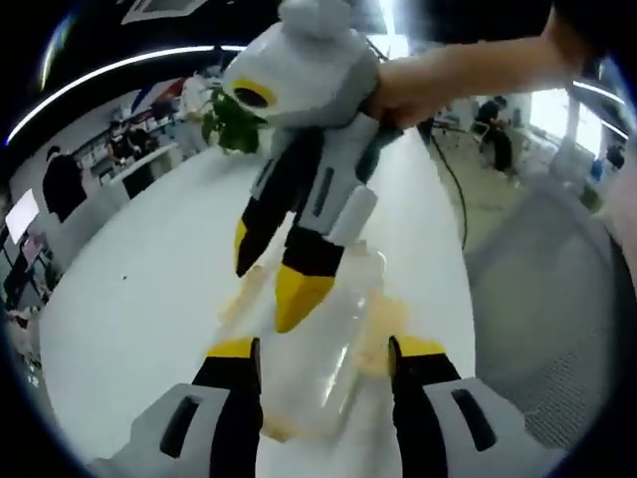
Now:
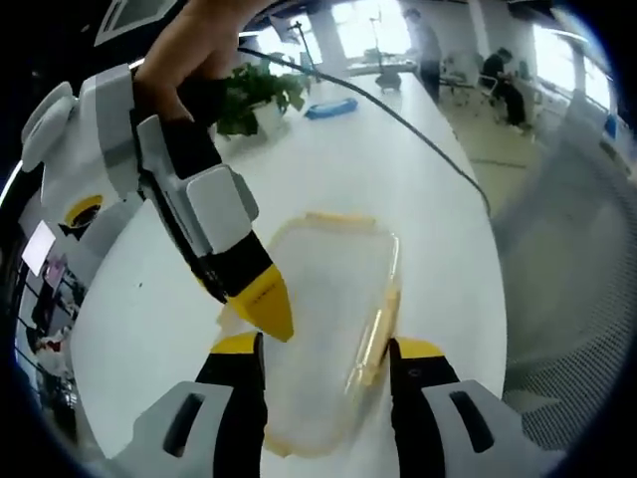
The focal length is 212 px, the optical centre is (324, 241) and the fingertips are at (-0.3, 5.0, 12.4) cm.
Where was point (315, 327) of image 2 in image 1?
[309, 327]
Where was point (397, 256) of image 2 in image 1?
[384, 275]
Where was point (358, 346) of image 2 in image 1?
[348, 346]
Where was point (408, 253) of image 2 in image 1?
[392, 274]
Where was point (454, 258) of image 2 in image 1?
[431, 282]
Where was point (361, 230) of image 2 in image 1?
[353, 250]
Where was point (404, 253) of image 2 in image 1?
[389, 273]
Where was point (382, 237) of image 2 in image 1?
[372, 258]
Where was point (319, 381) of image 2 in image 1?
[313, 375]
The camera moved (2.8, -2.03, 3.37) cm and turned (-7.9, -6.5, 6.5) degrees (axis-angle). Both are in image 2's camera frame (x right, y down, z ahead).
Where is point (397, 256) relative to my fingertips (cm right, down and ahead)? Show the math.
In image 1: (384, 275)
Lens distortion: small
Without the rotation = (384, 275) rotated by (7.9, 6.5, -6.5) degrees = (412, 238)
Shift in y = 238 - 256 = -18 px
Pixels from centre = 238 - 241 = -3 px
Depth = (focal length × move down - pixels from centre × move ahead) / shift = (212 × (-2.03) - (-3) × 3.37) / (-18) = (-430.36 - (-10.11)) / (-18) = -420.25 / (-18) = 23.3 cm
Right of the camera ≈ 8.4 cm
Down from the camera ≈ 1.8 cm
Offset = (right, down, depth) - fingertips = (8.4, 1.8, 23.3) - (-0.3, 5.0, 12.4) = (8.7, -3.2, 10.9) cm
Between the fingers? no
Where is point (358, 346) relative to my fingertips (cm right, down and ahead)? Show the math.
In image 1: (348, 346)
Lens distortion: small
Without the rotation = (348, 346) rotated by (7.9, 6.5, -6.5) degrees = (381, 309)
Shift in y = 309 - 346 = -37 px
Pixels from centre = 309 - 241 = 68 px
Depth = (focal length × move down - pixels from centre × move ahead) / shift = (212 × (-2.03) - 68 × 3.37) / (-37) = (-430.36 - 229.16) / (-37) = -659.52 / (-37) = 17.8 cm
Right of the camera ≈ 3.2 cm
Down from the camera ≈ 9.8 cm
Offset = (right, down, depth) - fingertips = (3.2, 9.8, 17.8) - (-0.3, 5.0, 12.4) = (3.5, 4.8, 5.4) cm
Between the fingers? no
